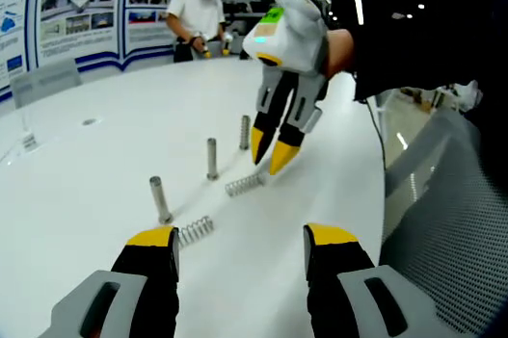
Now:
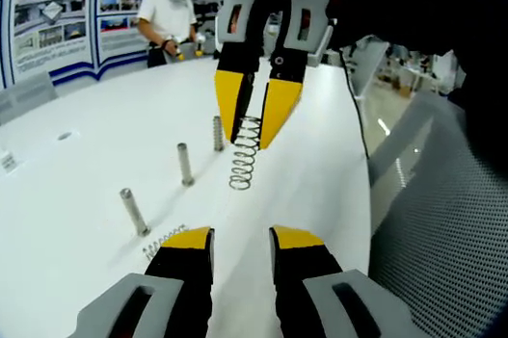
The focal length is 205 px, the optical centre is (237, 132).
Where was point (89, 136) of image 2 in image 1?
[114, 123]
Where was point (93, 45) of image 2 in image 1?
[119, 36]
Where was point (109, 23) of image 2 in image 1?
[137, 15]
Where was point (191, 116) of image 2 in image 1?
[218, 113]
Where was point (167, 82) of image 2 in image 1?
[194, 78]
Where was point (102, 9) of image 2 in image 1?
[131, 1]
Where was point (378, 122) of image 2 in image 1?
[397, 136]
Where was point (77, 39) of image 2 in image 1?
[104, 29]
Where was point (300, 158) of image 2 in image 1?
[321, 163]
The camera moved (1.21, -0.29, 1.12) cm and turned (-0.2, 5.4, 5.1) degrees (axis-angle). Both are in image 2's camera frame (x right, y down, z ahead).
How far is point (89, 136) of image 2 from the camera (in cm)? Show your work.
In image 1: (114, 123)
Lens distortion: too large to triangulate
Depth by eye ≈ 36.7 cm
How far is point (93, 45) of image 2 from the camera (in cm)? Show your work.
In image 1: (119, 36)
Lens distortion: too large to triangulate
Depth by eye ≈ 165.2 cm
